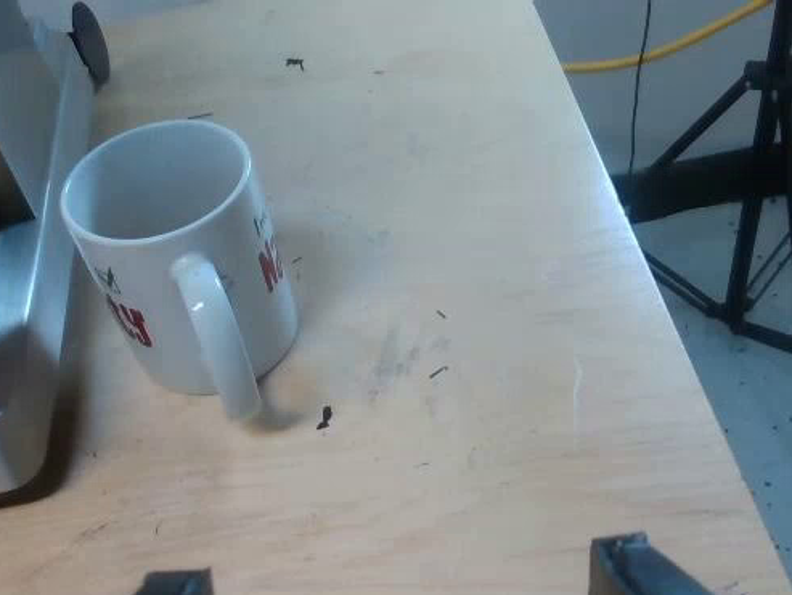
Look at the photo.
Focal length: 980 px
To grasp the mug at pixel (x=175, y=258), the gripper must open about eight centimetres.
From the camera's viewpoint, the farther of the black tripod at pixel (x=781, y=81) and the mug at pixel (x=175, y=258) is the black tripod.
At its longest, the mug at pixel (x=175, y=258) measures roughly fourteen centimetres.
The distance from the counter at pixel (x=497, y=451) to the black tripod at pixel (x=781, y=81) is eighty-seven centimetres.
